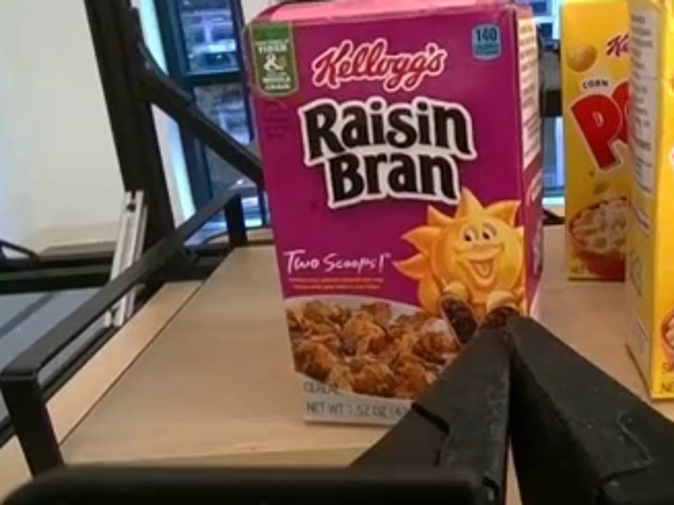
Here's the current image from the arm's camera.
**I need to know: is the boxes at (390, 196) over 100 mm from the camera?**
yep

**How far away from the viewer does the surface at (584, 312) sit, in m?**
The camera is 0.27 m from the surface at (584, 312).

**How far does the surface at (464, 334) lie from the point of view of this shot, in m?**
Estimated at 0.19 m.

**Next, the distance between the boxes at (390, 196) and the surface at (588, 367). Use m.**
Estimated: 0.11 m.

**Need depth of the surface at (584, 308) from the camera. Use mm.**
Roughly 269 mm from the viewpoint.

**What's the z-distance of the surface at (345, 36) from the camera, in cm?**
Somewhere near 17 cm.

